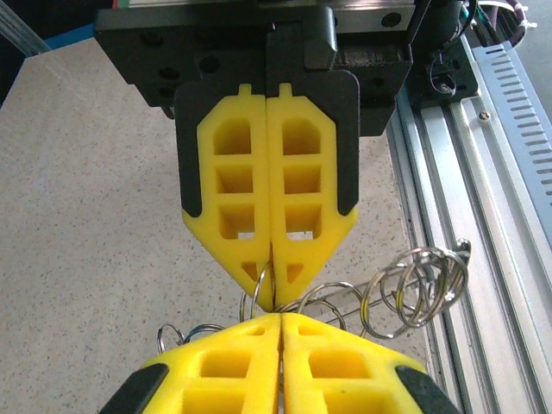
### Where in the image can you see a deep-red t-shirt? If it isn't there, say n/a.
n/a

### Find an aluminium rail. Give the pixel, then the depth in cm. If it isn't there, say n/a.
x=483, y=172, 32.3 cm

